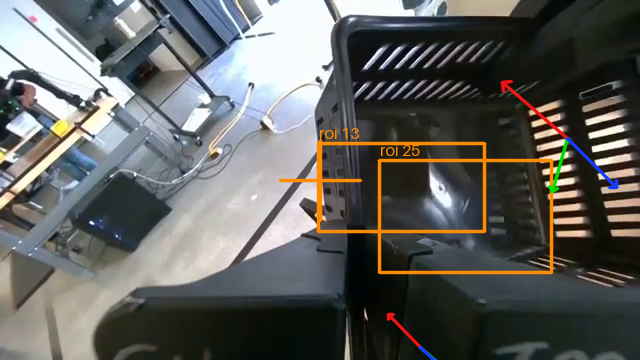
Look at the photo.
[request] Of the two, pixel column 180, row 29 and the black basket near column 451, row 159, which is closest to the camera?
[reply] The black basket near column 451, row 159 is closer to the camera.
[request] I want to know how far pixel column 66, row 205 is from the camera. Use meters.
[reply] 2.60 metres, roughly.
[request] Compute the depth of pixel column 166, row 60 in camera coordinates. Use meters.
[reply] 4.44 metres or so.
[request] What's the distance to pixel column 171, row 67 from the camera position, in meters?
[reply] Depth: 4.53 metres.
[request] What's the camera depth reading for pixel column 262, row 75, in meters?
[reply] About 3.90 metres.
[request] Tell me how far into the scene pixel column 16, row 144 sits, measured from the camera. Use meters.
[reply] Around 2.41 metres.
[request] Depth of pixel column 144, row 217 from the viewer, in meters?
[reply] Roughly 2.70 metres.
